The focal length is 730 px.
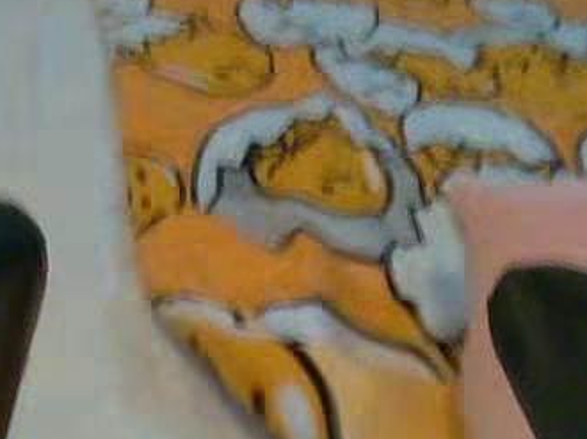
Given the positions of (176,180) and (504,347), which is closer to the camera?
(504,347)

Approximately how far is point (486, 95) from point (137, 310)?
0.436 m

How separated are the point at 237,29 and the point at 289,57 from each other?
0.251 feet

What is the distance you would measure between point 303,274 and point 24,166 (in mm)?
218

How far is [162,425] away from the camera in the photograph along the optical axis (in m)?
0.334

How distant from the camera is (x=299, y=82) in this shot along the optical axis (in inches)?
25.17

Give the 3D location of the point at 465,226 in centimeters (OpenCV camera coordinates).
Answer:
(8.3, 0.3, 36.4)

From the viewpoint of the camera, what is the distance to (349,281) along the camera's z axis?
416mm

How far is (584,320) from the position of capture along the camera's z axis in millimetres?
87

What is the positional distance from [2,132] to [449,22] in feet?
1.749

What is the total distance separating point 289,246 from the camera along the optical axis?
1.407 feet

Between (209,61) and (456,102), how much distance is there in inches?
8.88

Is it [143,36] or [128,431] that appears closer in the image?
[128,431]

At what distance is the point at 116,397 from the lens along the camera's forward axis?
1.121 ft

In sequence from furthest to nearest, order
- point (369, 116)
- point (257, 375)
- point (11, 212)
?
point (369, 116), point (257, 375), point (11, 212)

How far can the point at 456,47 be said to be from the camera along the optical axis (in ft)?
2.576

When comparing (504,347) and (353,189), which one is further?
(353,189)

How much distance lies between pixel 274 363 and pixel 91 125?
30.1 centimetres

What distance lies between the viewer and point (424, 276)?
1.451 ft

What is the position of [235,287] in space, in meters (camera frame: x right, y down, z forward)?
(-0.031, 0.036, 0.385)

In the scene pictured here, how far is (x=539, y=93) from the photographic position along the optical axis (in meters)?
0.723

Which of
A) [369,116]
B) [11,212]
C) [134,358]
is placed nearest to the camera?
[11,212]

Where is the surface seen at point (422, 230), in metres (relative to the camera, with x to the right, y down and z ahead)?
(0.083, 0.007, 0.486)
